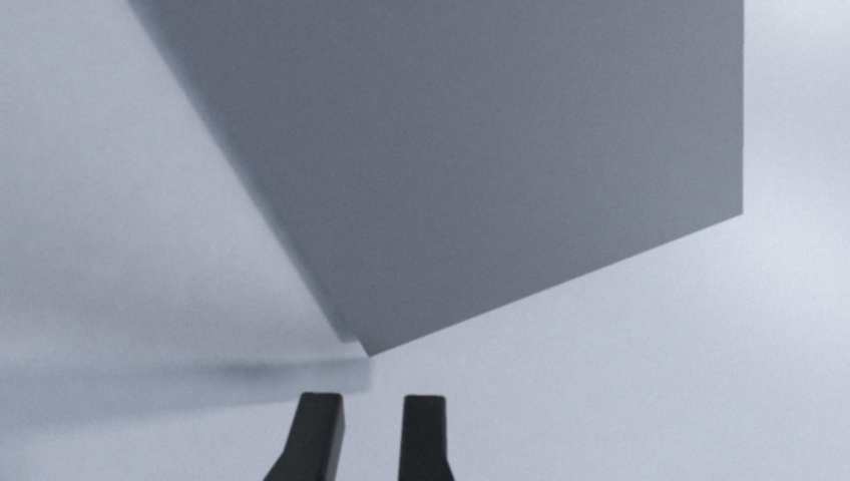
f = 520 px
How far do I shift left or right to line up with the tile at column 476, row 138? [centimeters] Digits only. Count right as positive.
1.7
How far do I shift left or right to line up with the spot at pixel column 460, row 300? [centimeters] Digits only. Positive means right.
1.6
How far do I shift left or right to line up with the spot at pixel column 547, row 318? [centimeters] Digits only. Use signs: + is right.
3.5
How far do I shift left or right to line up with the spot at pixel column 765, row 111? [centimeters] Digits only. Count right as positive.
6.8
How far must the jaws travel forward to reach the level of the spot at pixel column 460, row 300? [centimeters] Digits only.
0.7
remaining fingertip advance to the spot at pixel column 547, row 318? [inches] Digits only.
0.6
